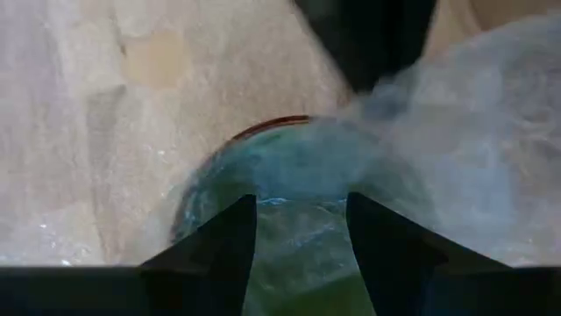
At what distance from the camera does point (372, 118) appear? Roughly 21.3 cm.
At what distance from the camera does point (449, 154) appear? Roughly 21.1 cm.
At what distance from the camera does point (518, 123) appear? Roughly 21.9 cm.
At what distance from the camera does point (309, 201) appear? Roughly 19.2 cm.
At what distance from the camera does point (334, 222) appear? Roughly 19.0 cm.
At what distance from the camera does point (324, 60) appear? Roughly 22.0 cm.
